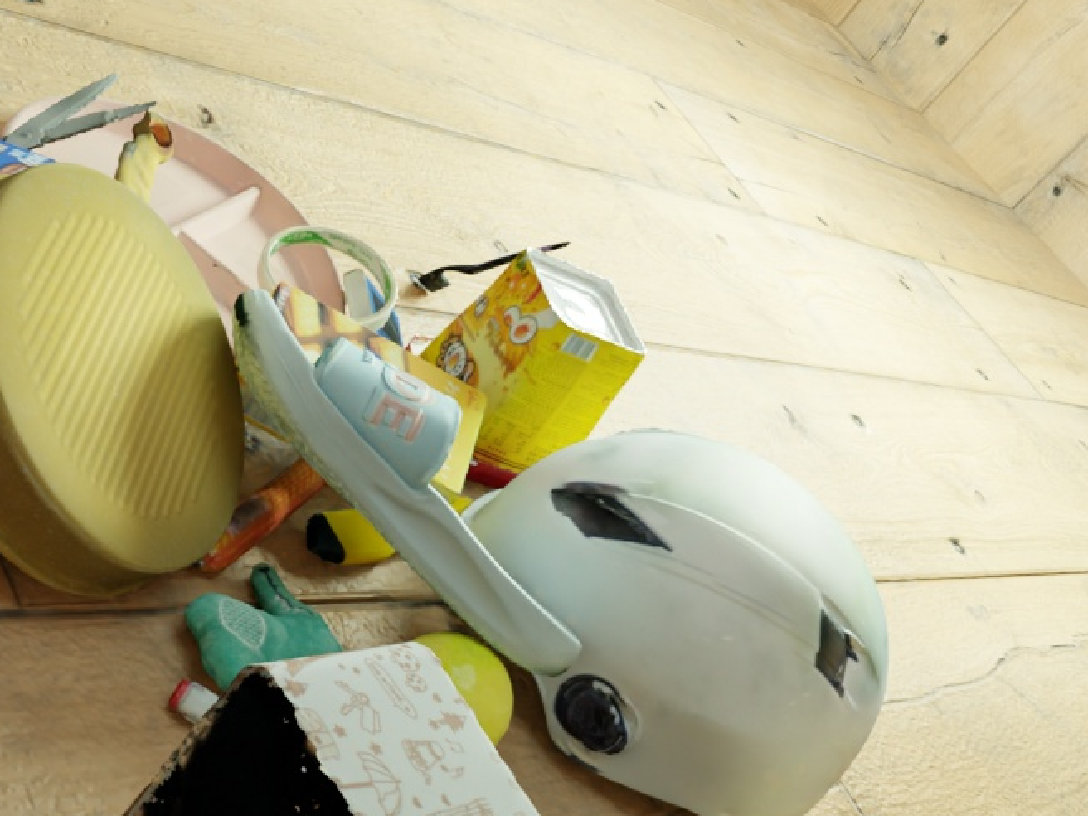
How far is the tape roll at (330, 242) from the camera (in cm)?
91.7
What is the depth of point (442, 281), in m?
1.004
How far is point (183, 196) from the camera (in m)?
0.904
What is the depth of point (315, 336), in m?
0.827
